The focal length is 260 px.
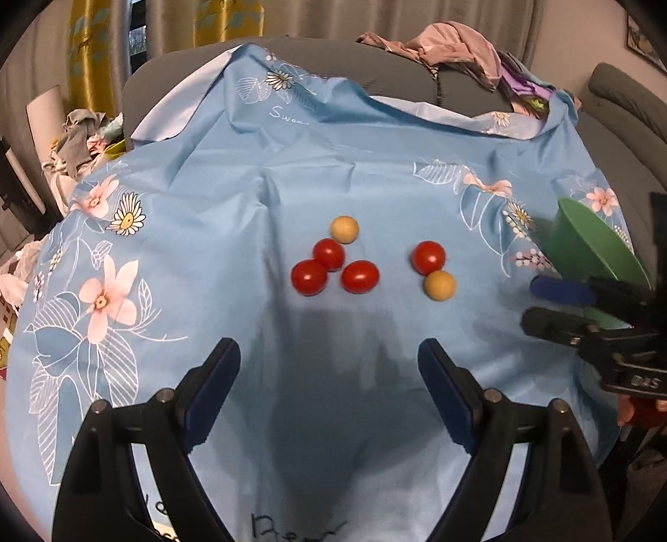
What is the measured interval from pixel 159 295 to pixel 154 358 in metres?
0.056

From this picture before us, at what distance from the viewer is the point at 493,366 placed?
0.531ft

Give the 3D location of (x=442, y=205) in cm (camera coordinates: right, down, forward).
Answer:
(13.8, -8.3, 30.4)

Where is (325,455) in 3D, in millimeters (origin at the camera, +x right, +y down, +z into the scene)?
(-4, 104, 121)

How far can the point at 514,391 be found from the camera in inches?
5.40

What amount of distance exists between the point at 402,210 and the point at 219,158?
0.266m

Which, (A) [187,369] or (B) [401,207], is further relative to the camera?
(B) [401,207]

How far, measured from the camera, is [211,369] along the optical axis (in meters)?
0.084

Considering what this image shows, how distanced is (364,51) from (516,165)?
455 millimetres

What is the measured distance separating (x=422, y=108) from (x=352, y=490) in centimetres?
67.3

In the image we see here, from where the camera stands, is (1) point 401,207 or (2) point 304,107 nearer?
(1) point 401,207

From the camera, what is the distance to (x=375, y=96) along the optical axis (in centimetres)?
47.8

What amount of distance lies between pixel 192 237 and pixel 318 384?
17.7cm

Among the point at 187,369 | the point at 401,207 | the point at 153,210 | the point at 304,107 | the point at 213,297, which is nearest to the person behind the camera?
the point at 187,369

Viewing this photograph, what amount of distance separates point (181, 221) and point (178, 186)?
2.86 inches

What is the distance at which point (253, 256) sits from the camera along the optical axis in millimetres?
184

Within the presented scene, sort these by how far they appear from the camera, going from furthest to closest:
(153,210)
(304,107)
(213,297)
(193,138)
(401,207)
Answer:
(304,107) → (193,138) → (401,207) → (153,210) → (213,297)

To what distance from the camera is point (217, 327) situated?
0.556 ft

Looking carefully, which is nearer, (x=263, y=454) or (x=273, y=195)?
(x=263, y=454)

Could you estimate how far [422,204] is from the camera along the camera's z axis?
0.992 ft

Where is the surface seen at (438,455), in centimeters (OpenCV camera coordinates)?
(6.3, 11.0, 11.8)

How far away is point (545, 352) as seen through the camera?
0.155 meters

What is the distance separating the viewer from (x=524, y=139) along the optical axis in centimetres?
50.3
